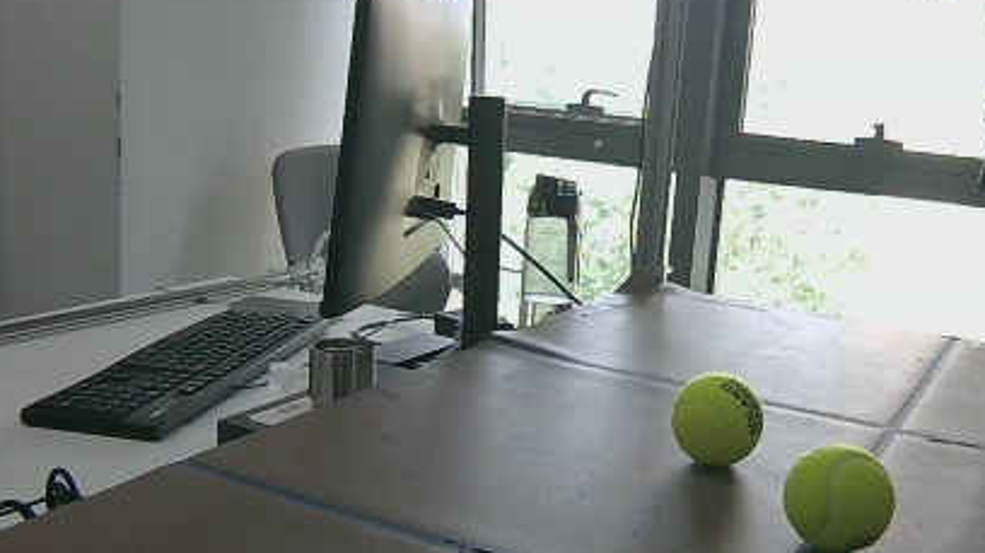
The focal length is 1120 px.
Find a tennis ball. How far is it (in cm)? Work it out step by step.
Position in the image: (838, 496)
Edge pixels: (783, 498), (894, 498)
Size in the image = 894 - 783 = 111 px
True size ≈ 6.7 cm
Depth = focal length × true size / size in the image = 1120 × 6.7 / 111 = 67.6 cm
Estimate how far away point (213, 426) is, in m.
1.108
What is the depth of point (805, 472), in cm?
69.7
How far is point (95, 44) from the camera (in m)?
2.230
